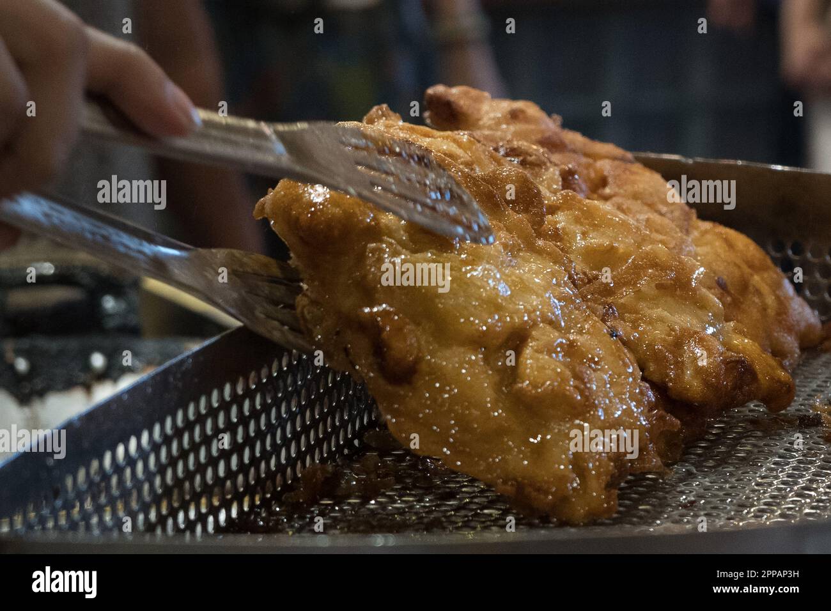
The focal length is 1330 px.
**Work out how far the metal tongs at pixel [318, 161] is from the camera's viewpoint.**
Approximately 47.5 cm

